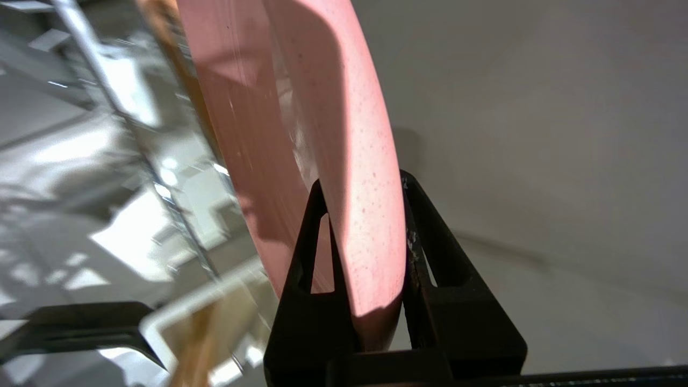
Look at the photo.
The camera is separated from the spot at <121, 306> by 0.793 m.
From the viewpoint of this photo, the spot at <142, 302> is 0.804 m away.
Measured in 3D, the distance from the spot at <142, 302> to the spot at <121, 306> is 0.043 m.
